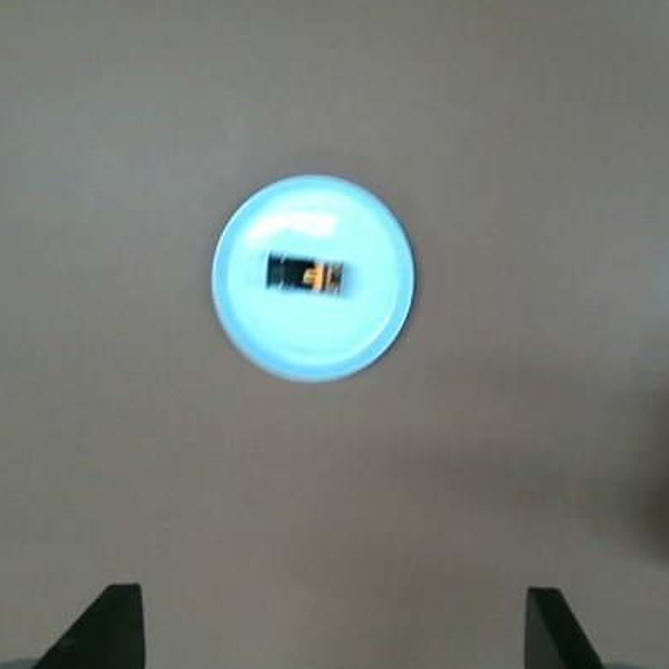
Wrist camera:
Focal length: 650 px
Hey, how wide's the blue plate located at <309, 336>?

I'd estimate 18.5 cm.

